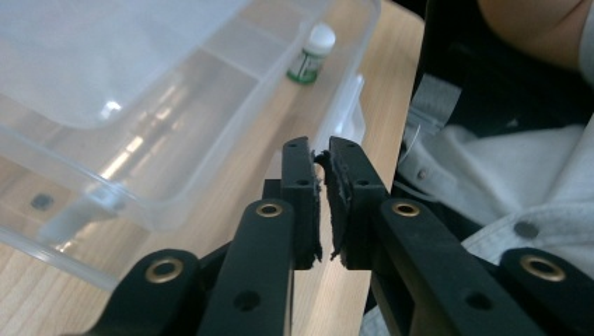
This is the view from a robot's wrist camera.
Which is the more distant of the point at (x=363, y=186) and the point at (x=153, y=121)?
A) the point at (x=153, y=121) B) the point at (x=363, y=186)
A

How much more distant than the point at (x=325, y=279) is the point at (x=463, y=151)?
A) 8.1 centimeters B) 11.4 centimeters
A

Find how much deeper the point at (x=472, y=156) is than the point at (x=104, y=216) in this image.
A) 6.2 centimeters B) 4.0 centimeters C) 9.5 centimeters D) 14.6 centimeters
C

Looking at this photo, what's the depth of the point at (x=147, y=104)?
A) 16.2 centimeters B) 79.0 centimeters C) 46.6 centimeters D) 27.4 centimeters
D

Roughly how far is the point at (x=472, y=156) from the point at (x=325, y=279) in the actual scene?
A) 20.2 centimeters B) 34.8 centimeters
A

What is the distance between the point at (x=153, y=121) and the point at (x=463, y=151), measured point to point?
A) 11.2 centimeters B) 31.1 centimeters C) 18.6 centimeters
B

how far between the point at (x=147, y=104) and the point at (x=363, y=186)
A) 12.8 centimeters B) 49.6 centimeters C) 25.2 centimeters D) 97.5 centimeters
C

